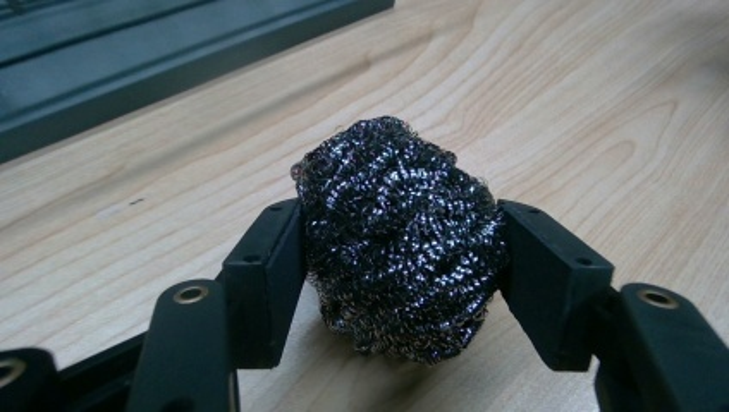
From where this photo was taken, how far away is the scourer? about 2.8 inches
What would you say the width of the scourer is? about 1.7 inches
